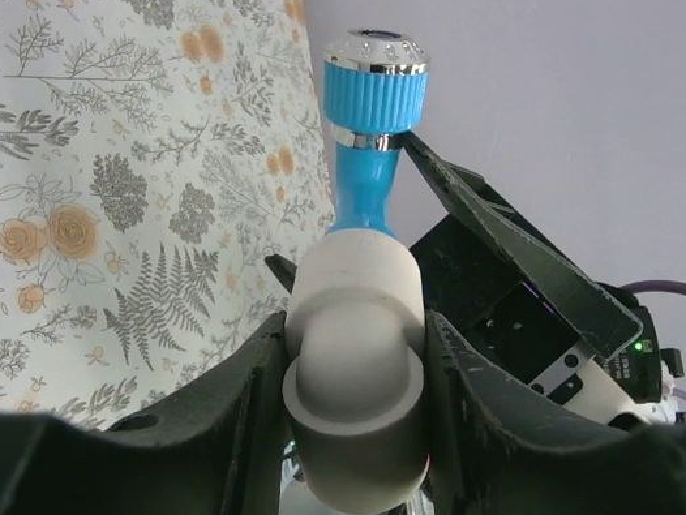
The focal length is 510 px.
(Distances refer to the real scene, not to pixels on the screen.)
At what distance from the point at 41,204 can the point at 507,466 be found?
1.217 ft

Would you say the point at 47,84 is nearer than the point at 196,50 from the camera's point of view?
Yes

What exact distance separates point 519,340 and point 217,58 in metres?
0.47

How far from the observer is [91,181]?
15.59 inches

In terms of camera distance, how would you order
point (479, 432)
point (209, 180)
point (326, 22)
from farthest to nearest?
point (326, 22)
point (209, 180)
point (479, 432)

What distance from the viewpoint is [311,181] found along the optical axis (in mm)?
761

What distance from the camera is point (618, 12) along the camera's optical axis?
2.273 ft

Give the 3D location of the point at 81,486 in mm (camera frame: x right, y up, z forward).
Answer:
(-23, -20, 45)

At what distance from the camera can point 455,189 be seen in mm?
189

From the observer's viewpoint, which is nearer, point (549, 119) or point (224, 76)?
point (224, 76)

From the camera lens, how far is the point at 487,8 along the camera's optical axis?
753 millimetres

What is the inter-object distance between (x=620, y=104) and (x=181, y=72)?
0.60 metres

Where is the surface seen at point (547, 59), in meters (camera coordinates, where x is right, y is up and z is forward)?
(0.301, 0.293, 0.737)

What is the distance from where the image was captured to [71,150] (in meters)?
0.38

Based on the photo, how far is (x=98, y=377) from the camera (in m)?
0.38

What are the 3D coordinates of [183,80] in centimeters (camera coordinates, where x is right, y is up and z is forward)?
(-15.7, 17.5, 50.9)

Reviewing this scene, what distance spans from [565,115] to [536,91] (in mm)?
55

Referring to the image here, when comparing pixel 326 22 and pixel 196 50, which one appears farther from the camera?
pixel 326 22

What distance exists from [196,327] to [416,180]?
47.2cm

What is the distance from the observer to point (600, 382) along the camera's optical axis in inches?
8.79

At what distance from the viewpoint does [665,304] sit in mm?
744

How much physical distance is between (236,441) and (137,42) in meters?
0.46

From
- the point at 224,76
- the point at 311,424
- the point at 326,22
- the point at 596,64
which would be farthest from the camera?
the point at 326,22
